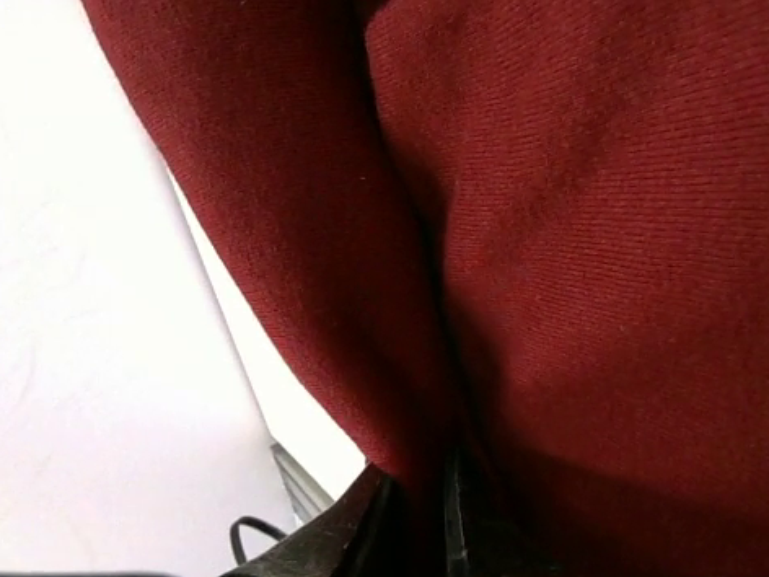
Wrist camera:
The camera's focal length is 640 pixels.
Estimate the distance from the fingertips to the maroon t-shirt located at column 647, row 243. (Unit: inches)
about 3.5 in
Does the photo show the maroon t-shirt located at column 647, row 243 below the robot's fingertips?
no
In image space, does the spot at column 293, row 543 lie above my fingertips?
no
